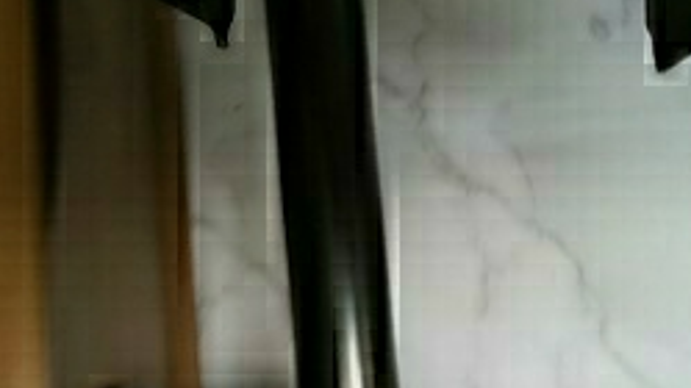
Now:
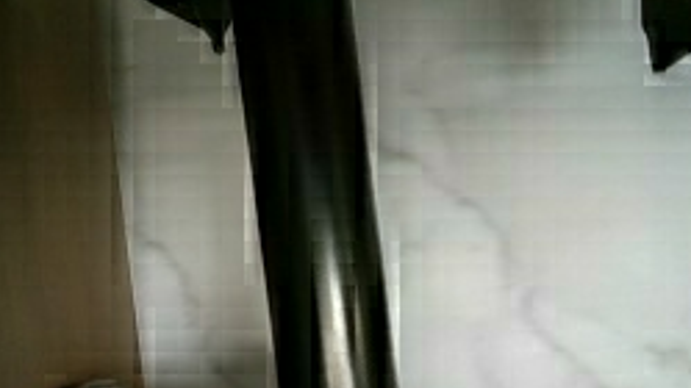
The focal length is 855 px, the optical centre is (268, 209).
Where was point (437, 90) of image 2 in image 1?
[515, 132]
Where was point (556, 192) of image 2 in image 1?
[627, 226]
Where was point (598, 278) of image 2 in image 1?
[667, 305]
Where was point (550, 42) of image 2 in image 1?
[619, 91]
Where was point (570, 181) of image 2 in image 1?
[639, 216]
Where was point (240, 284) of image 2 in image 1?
hidden
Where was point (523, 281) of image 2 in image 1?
[597, 307]
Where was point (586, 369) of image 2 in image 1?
out of view
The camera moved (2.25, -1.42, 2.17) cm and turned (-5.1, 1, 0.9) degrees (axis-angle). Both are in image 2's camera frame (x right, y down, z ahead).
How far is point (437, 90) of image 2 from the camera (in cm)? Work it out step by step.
In image 1: (515, 132)
Lens distortion: small
Corrected for the turn = (515, 132) rotated by (5.1, -1, -0.9) degrees = (500, 51)
Disparity in x = 500 − 437 = 63 px
Pixels from centre = 500 − 268 = 232 px
Depth = (focal length × move right − pixels from centre × move ahead) ÷ disparity = (855 × 2.25 − 232 × 2.17) ÷ 63 = (1923.75 − 503.44) ÷ 63 = 1420.31 ÷ 63 = 22.5 cm
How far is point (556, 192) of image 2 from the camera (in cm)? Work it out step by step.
In image 1: (627, 226)
Lens distortion: small
Corrected for the turn = (627, 226) rotated by (5.1, -1, -0.9) degrees = (610, 144)
Disparity in x = 610 − 556 = 54 px
Pixels from centre = 610 − 268 = 342 px
Depth = (focal length × move right − pixels from centre × move ahead) ÷ disparity = (855 × 2.25 − 342 × 2.17) ÷ 54 = (1923.75 − 742.14) ÷ 54 = 1181.61 ÷ 54 = 21.9 cm
